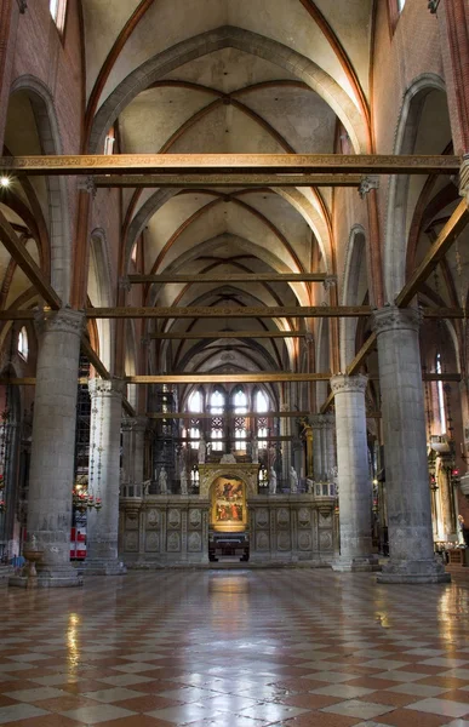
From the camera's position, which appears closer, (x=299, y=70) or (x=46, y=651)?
(x=46, y=651)

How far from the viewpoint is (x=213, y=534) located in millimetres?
35625

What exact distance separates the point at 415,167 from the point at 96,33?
465 inches

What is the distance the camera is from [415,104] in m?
16.6

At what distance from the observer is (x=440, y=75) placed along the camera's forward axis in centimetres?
1434

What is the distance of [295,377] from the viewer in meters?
25.1

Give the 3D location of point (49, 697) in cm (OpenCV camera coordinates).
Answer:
(-120, 215, 442)

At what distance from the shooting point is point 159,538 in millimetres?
30344

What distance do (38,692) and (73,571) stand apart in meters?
12.3

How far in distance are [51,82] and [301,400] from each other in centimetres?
2569

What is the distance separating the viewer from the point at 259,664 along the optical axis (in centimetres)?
562

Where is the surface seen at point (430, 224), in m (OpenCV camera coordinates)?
(7.27, -5.14, 25.39)

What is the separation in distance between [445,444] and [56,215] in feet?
67.0

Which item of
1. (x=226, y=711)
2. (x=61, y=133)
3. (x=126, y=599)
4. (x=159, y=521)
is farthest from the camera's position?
(x=159, y=521)

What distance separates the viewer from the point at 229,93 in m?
26.1

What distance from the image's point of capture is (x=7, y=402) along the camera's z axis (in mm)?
35312

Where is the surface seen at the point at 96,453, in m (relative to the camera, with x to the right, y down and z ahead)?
(-5.06, 3.30, 25.08)

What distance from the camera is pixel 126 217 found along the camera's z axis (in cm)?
2694

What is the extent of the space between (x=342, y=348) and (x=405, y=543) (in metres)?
10.5

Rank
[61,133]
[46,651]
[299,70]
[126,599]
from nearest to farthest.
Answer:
1. [46,651]
2. [126,599]
3. [61,133]
4. [299,70]

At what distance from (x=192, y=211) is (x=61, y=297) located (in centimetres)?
1641

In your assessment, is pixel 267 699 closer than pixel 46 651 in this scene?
Yes

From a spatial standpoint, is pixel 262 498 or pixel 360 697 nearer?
pixel 360 697
